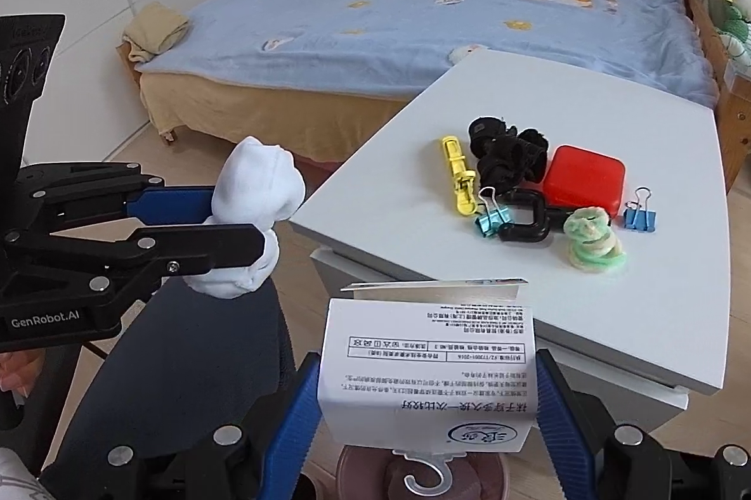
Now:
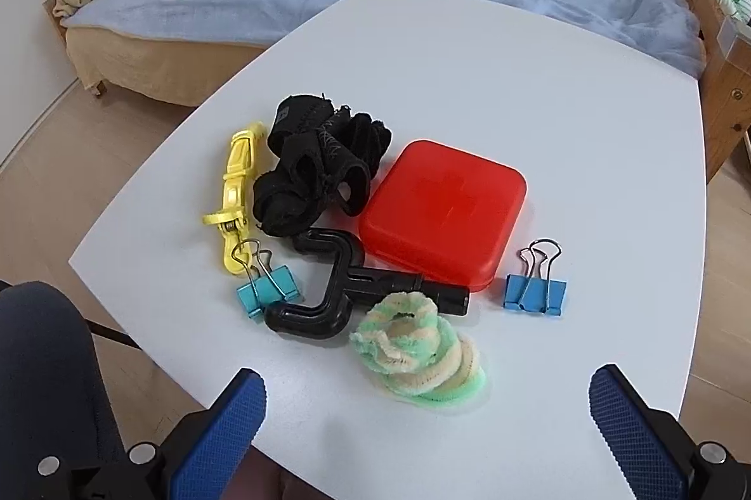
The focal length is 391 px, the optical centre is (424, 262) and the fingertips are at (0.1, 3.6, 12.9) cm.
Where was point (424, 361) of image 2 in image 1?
[603, 233]
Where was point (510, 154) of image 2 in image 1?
[608, 156]
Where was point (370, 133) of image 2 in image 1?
[539, 139]
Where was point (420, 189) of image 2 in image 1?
[572, 167]
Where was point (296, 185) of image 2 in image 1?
[508, 161]
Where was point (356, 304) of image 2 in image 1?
[551, 223]
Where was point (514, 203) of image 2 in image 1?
[621, 175]
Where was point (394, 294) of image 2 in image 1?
[579, 209]
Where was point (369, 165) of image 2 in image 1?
[545, 154]
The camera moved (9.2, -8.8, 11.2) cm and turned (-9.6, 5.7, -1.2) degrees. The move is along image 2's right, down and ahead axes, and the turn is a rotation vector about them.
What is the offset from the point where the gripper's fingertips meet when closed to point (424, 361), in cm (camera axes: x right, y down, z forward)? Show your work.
In image 1: (603, 233)
Lens distortion: small
With the camera's turn undone = (603, 233) rotated by (9.6, -5.7, 1.2) degrees = (563, 171)
Disparity in y = 171 - 361 = -190 px
Pixels from centre = 171 - 262 = -91 px
Depth = (focal length * move down - pixels from centre * move ahead) / disparity = (391 * (-8.8) - (-91) * 11.2) / (-190) = (-3440.8 - (-1019.2)) / (-190) = -2421.6 / (-190) = 12.7 cm
Right of the camera = (x - centre x) * depth / focal length = (424 - 424) * 12.7 / 391 = 0.0 cm
Down from the camera = (y - centre y) * depth / focal length = (361 - 262) * 12.7 / 391 = 3.2 cm
From the fingertips = (right, down, depth) - fingertips = (0.0, 3.2, 12.7) - (0.1, 3.6, 12.9) = (-0.1, -0.4, -0.2) cm
If I closed now, would that point be between the fingertips? yes
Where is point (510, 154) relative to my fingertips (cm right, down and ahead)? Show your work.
In image 1: (608, 156)
Lens distortion: too large to triangulate
Depth by eye: about 20.6 cm
Right of the camera: about 4.7 cm
Down from the camera: about -5.9 cm
From the fingertips = (right, down, depth) - fingertips = (4.7, -5.9, 20.6) - (0.1, 3.6, 12.9) = (4.6, -9.5, 7.7) cm
If I closed now, would that point be between the fingertips? no
